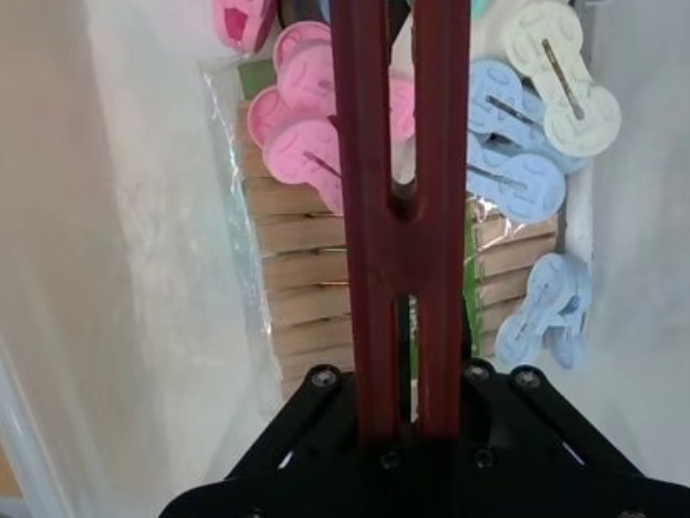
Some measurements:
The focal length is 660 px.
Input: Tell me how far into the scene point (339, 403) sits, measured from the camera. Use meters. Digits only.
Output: 0.145
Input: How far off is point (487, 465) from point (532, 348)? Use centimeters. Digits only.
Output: 16.6
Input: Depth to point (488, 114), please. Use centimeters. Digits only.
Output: 22.9
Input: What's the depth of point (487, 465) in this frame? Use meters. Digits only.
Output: 0.123
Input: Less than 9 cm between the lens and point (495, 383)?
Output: No
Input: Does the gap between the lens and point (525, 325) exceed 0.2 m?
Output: Yes
